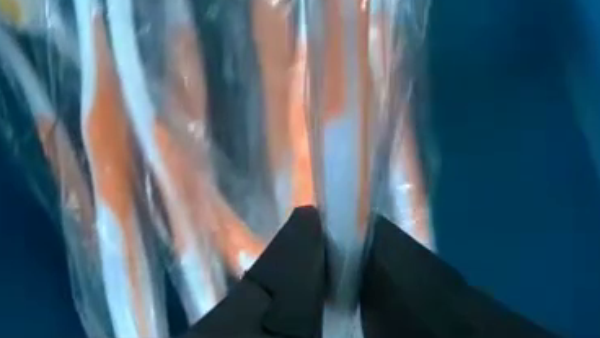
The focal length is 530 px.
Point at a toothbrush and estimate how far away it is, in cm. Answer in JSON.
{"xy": [131, 266], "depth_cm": 15.1}
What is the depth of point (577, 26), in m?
0.147
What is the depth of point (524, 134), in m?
0.158
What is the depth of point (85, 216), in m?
0.151
